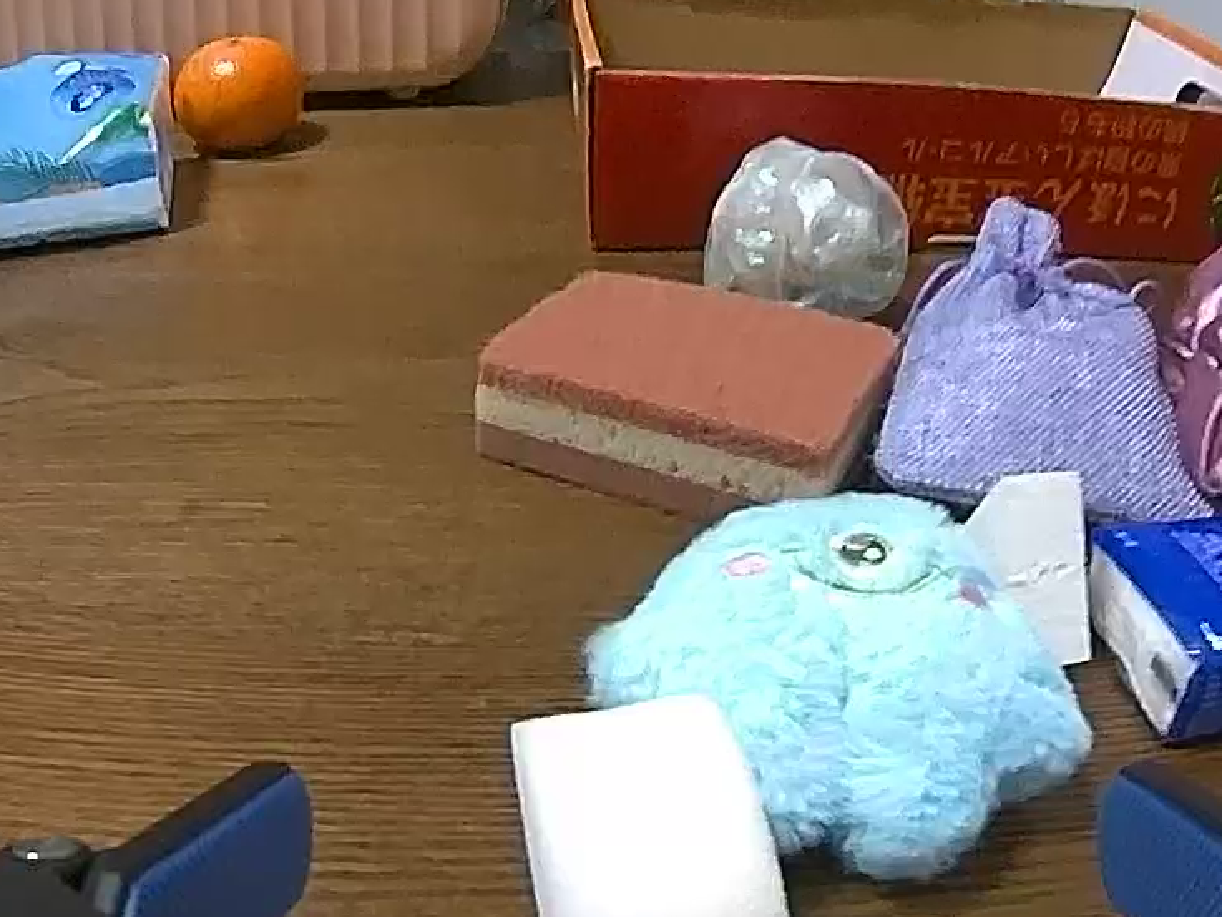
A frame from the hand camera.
### In image pixel coordinates, with x growing rightward, does the blue plush monster have a smaller x value than the white foam roll?
a: no
b: yes
a

### From the camera's view, which of the two is not the rightmost: the white foam roll or the blue plush monster?
a: the blue plush monster
b: the white foam roll
b

### Which direction, left or right, would a camera pan that heads toward the pearly ball?
a: left
b: right
b

### If this photo were flipped horizontally, which side of the pink sponge would the lilac pouch appear on, right or left?
a: left
b: right
a

### Seen from the camera, is the motion right or left when the hand shifts sideways from where the blue wipes pack is to where the lilac pouch is?
a: right
b: left
a

### If the arm reached for the image centre instead of the blue wipes pack, which way would it need to shift to reach the blue wipes pack, left or right?
a: right
b: left
b

